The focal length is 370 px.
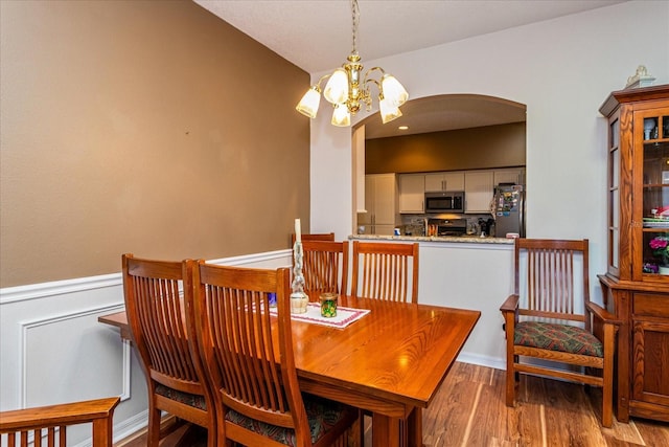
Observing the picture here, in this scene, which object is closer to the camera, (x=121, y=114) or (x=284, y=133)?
(x=121, y=114)

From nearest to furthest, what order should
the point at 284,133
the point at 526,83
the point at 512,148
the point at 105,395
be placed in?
the point at 105,395 → the point at 526,83 → the point at 284,133 → the point at 512,148

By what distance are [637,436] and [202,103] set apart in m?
3.33

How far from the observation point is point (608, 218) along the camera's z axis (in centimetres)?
256

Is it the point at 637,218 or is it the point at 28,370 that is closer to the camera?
the point at 28,370

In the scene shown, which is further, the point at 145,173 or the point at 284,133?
the point at 284,133

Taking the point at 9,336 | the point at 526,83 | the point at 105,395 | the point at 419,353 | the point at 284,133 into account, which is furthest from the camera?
the point at 284,133

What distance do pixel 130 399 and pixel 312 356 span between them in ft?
4.82

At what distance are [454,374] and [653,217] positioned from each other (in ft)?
5.57

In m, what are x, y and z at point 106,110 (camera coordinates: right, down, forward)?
(-1.24, -0.61, 1.98)

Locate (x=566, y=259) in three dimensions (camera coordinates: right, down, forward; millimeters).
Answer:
(1649, 253, 2605)

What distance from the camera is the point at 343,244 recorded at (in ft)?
7.75

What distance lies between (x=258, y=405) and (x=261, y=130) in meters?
2.31

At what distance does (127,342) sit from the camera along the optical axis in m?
2.09

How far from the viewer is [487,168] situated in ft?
18.3

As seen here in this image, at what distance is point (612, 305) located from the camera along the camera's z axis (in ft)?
7.60

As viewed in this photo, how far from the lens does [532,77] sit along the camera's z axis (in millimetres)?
2789

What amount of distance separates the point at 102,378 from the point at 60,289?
565 mm

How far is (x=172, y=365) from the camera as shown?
5.09 ft

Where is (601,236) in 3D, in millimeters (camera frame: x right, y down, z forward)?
(1899, 89, 2602)

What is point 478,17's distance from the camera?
2.66 metres

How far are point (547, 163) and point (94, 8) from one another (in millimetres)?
3057

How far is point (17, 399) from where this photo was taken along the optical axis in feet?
5.38
